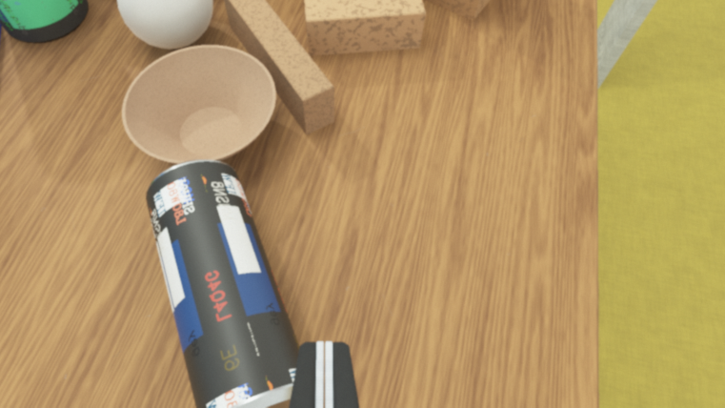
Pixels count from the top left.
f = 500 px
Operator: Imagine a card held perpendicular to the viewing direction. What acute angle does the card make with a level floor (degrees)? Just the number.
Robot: 28
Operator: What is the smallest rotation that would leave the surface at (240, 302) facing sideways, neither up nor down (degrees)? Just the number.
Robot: 73
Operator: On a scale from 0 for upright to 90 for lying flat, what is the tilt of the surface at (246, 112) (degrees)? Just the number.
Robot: 43
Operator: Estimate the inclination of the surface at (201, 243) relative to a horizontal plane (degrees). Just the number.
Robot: 3
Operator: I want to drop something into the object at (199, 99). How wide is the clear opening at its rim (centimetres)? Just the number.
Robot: 9.2
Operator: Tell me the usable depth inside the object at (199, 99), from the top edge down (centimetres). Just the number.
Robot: 3.2
